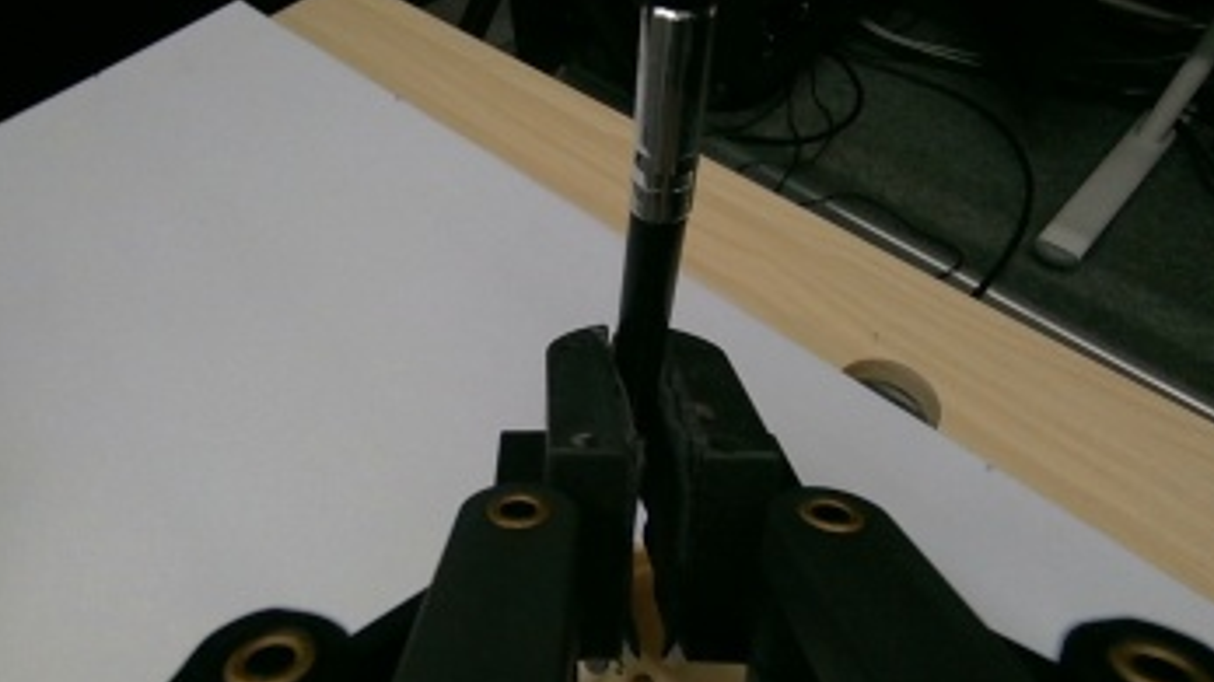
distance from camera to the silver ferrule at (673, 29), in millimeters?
Maybe 70mm.
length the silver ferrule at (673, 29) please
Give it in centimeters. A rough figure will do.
Best guess, 2cm.
